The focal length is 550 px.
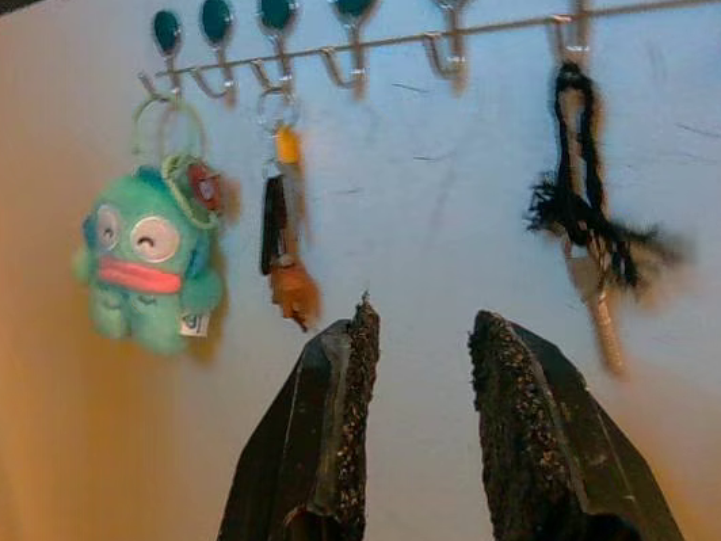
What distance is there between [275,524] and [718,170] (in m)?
0.130

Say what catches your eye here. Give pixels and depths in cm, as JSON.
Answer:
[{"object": "hook rack", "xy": [358, 48], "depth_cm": 19.0}]

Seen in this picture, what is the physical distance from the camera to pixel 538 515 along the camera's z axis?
7.1cm

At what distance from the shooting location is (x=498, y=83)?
161 millimetres

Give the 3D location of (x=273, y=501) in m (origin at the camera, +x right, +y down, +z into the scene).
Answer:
(-0.011, 0.030, 0.070)

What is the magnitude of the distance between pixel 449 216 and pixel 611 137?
57 millimetres

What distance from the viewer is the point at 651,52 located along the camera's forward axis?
0.443ft

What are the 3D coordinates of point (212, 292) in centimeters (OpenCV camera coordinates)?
(-7.4, 1.1, 27.5)

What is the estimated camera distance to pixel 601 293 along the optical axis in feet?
0.507

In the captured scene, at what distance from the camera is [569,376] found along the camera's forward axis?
8.7 cm

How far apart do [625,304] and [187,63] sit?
0.208 m

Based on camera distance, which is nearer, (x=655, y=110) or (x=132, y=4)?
(x=655, y=110)

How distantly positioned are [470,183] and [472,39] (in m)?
0.043

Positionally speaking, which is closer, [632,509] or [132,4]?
[632,509]

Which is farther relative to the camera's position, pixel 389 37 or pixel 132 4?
pixel 132 4

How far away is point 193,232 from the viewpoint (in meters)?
0.263

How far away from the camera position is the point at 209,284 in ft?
0.900

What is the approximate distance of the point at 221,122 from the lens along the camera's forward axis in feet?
0.799
